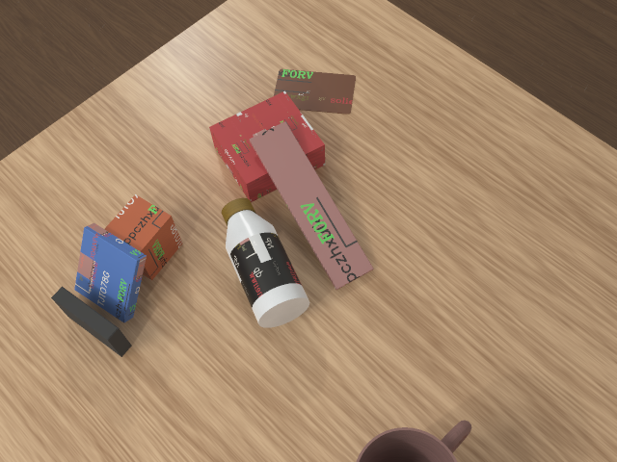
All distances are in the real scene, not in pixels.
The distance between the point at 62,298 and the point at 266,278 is 17.8 centimeters.
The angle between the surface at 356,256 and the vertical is 74°.
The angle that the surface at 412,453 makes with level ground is 87°.
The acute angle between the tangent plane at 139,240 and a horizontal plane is 0°.
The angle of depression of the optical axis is 61°.
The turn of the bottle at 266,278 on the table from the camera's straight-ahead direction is 20°.
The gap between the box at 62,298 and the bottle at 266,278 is 11.0 centimeters.
